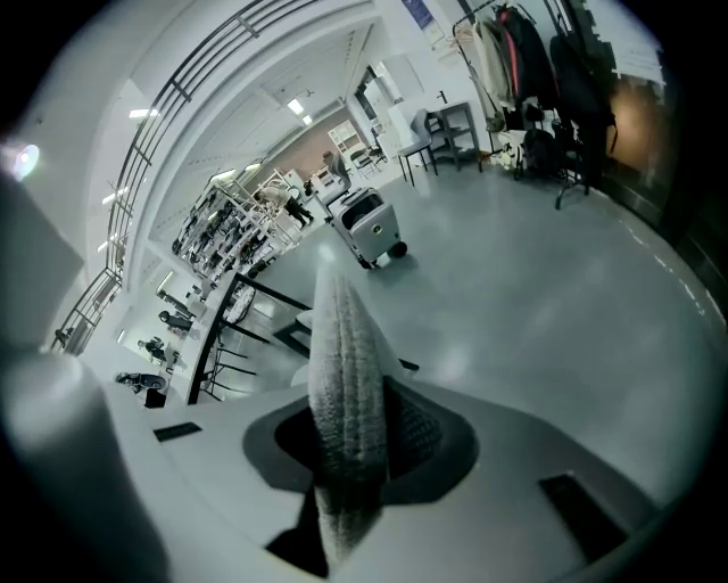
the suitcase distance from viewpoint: 93 centimetres
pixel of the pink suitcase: pink suitcase not visible
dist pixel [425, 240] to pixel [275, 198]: 353 centimetres
